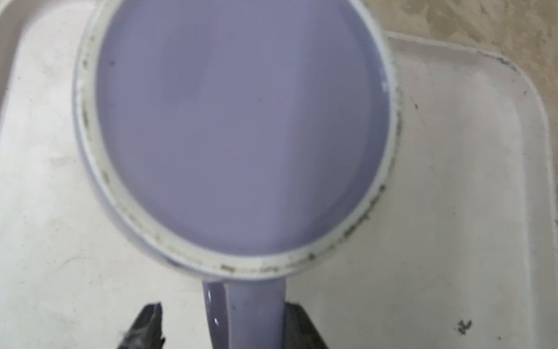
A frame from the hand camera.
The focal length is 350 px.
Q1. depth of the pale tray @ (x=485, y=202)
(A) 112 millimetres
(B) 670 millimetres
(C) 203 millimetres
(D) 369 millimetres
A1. (C)

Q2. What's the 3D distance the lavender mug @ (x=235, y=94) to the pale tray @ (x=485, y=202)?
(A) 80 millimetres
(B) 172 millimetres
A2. (B)

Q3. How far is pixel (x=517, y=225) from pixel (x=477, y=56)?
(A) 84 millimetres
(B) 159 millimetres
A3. (A)

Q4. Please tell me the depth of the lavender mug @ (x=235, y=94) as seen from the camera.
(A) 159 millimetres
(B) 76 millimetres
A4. (B)

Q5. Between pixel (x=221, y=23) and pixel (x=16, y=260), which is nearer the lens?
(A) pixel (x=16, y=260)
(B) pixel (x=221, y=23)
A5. (B)

